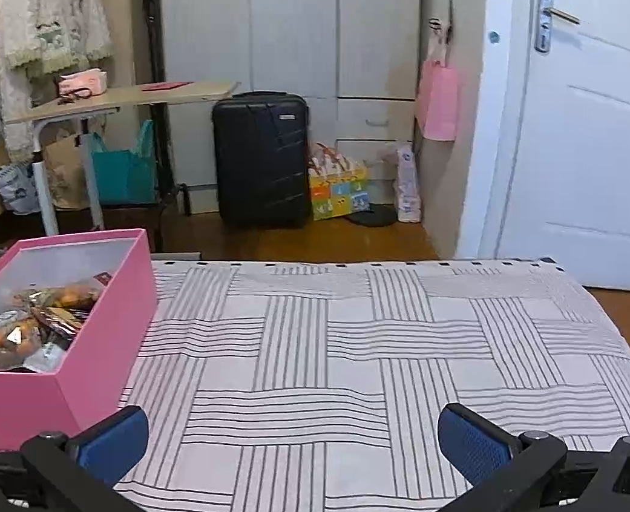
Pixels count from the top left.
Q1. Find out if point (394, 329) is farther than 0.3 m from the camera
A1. yes

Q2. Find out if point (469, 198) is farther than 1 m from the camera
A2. yes

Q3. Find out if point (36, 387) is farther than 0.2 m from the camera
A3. yes

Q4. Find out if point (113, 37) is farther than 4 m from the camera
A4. no

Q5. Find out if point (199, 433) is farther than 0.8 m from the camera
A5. no

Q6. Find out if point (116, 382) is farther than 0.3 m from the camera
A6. yes

